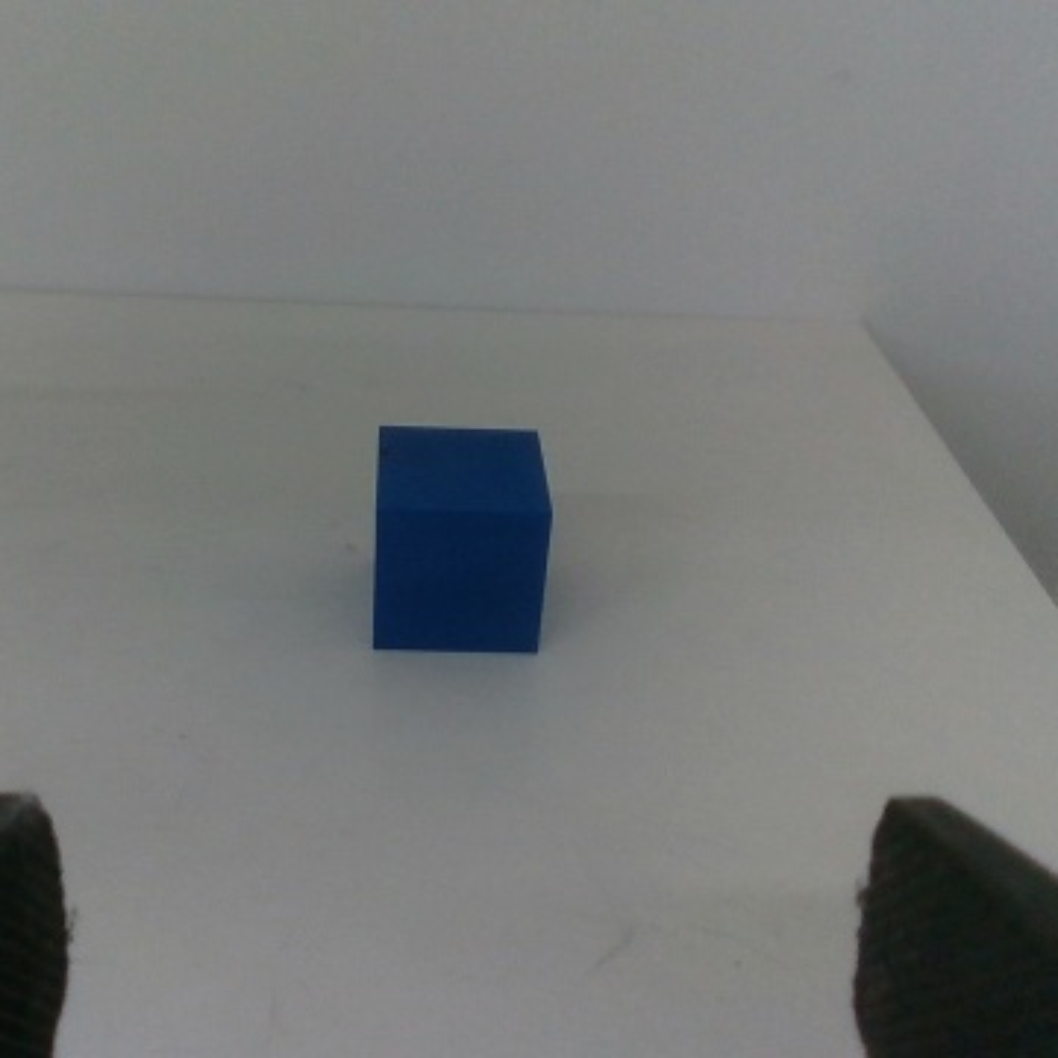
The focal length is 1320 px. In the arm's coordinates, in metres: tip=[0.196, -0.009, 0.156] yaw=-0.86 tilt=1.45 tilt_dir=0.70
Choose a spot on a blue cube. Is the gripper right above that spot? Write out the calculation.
Blue cube: pixel (462, 504)
Where the gripper would land: below the image
Gap right in the image ≈ 0.015 m
Gap up in the image ≈ 0.249 m
Image right, in the arm's axes = (cos(yaw), sin(yaw)) = (cos(-0.86), sin(-0.86)) = (0.652, -0.758)
Image up, in the arm's axes = (-sin(yaw), cos(yaw)) = (0.758, 0.652)
Move = gap right × image right + gap up × image up = 0.015 × (0.652, -0.758) + 0.249 × (0.758, 0.652) = (0.199, 0.151) m
New position = tip + move = (0.196, -0.009) + (0.199, 0.151) = (0.395, 0.142) m
Distance to move = √(0.199² + 0.151²) = 0.250 m
Lined up (within 0.02 m)? 0.250 ≥ 0.02, so no
